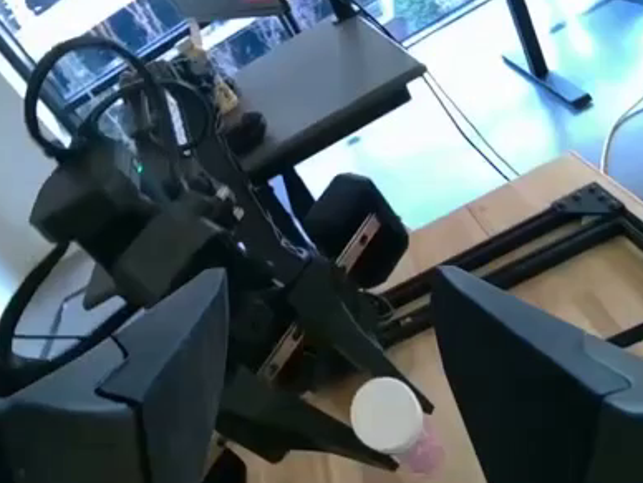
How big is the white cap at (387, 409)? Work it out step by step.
Actual span: about 2.6 cm
Endpoints: (387, 377), (387, 452)
Span in the image = 452 - 377 = 75 px
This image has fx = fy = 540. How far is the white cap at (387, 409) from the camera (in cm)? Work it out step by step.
Depth = focal length * actual span / span in the image = 540 * 2.6 / 75 = 18.7 cm
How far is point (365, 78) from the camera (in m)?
0.972
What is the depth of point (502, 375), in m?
0.079
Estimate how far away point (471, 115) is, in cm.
266.6
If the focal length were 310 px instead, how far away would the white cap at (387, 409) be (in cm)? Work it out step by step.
Depth = focal length * actual span / span in the image = 310 * 2.6 / 75 = 10.7 cm
